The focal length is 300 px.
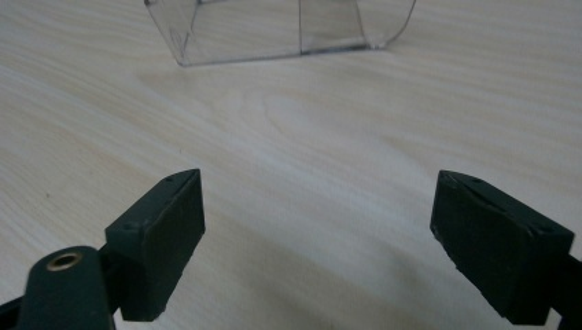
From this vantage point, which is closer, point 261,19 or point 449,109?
point 449,109

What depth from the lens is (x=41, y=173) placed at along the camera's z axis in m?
0.158

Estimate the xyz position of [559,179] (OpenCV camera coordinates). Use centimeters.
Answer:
(11.2, 0.6, 12.3)

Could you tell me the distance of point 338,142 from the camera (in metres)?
0.147

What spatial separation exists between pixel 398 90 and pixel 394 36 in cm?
4.9

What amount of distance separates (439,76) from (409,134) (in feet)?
0.153

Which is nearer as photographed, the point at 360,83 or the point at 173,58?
the point at 360,83

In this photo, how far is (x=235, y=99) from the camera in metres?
0.172

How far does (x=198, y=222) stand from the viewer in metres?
0.089

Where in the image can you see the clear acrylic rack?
[275,26]

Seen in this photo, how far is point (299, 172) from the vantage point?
0.459 ft

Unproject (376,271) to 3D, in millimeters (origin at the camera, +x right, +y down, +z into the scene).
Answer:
(32, 40, 112)

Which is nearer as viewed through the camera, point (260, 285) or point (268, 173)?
point (260, 285)

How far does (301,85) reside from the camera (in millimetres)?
173

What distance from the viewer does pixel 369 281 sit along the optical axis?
0.361ft

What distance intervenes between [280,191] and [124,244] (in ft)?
0.262

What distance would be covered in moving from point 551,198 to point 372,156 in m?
0.072

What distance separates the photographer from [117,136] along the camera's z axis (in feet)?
0.547
